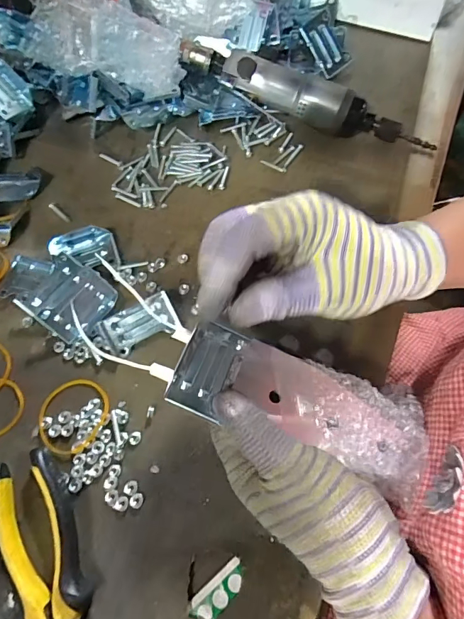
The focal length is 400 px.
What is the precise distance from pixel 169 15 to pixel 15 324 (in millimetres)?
322

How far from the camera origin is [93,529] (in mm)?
285

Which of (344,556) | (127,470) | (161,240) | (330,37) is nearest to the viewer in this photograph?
(344,556)

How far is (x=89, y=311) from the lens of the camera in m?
0.340

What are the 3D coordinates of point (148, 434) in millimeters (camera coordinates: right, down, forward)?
(-63, 93, 306)

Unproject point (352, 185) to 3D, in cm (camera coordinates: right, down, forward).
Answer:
(11.4, -11.7, 37.6)

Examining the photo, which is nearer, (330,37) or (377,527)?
(377,527)

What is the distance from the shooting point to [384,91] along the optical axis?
16.50 inches

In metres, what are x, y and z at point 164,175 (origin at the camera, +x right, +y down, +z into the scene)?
(-0.067, -0.133, 0.396)

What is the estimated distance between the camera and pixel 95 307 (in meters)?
0.341

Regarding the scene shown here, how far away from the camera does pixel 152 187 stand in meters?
0.389

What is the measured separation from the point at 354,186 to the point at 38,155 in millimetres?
320

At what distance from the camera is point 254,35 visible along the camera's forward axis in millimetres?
419

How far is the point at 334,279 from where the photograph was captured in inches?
8.96

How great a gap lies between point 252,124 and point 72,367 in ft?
0.958

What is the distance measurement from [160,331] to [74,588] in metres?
0.177

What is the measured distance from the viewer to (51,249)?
1.187 feet

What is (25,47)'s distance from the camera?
366mm

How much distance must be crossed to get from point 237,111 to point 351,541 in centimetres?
37.7

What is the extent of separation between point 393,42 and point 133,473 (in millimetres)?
514

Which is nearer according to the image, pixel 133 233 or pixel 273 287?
pixel 273 287

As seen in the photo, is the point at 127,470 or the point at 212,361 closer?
the point at 212,361

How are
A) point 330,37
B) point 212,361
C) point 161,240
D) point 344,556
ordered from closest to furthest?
1. point 344,556
2. point 212,361
3. point 161,240
4. point 330,37
